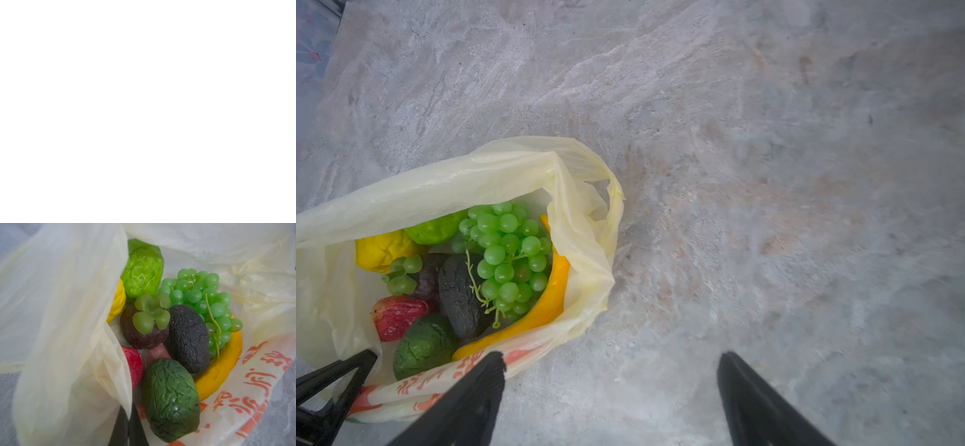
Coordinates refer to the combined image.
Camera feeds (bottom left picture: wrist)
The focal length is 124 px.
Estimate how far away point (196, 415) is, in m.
0.10
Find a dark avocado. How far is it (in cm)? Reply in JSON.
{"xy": [187, 338], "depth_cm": 13.5}
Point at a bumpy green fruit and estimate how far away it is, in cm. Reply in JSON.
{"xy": [169, 400], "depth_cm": 9.7}
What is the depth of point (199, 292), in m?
0.16
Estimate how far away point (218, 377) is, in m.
0.14
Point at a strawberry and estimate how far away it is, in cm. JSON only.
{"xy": [134, 365], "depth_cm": 11.8}
